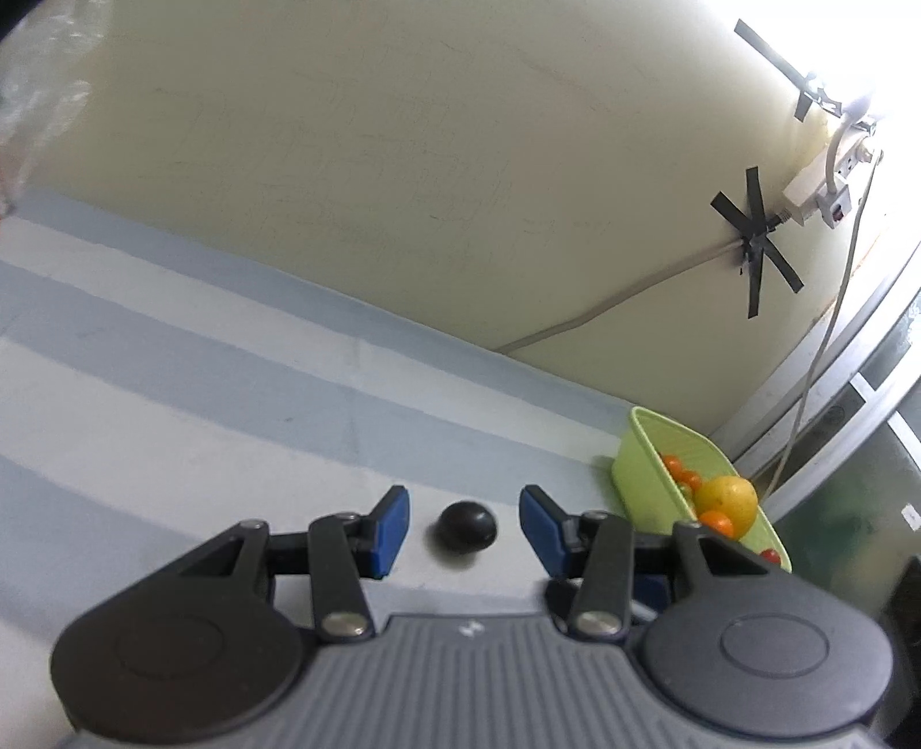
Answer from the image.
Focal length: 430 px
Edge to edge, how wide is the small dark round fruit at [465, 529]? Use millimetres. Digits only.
30
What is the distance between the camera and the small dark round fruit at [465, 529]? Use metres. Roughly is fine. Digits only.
0.19
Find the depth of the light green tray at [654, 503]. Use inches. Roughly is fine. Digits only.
11
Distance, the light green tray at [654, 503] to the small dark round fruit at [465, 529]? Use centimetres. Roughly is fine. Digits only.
16
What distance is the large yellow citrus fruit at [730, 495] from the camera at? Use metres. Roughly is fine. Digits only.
0.31
